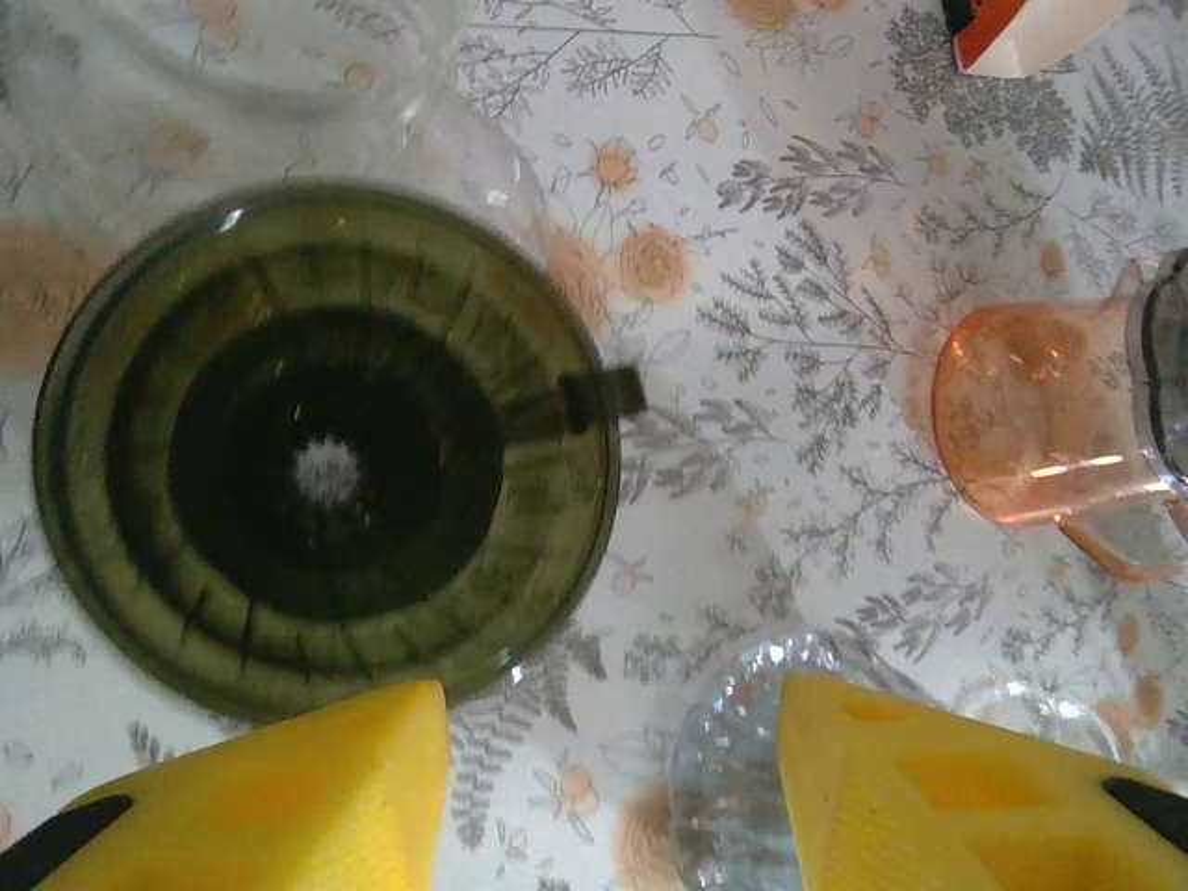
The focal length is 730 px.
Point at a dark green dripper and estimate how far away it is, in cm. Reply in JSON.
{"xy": [325, 455], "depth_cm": 21.0}
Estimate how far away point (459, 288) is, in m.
0.163
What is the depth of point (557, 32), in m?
0.259
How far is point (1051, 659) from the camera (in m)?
0.351
